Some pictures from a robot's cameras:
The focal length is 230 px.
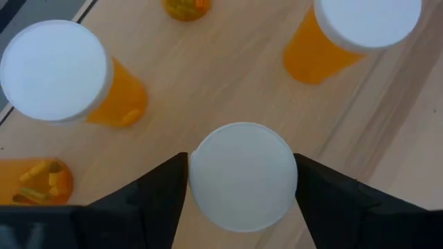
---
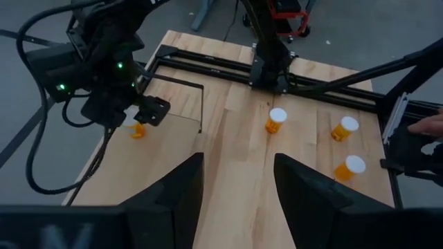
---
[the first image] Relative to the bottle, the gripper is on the left.
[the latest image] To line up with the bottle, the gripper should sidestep left.
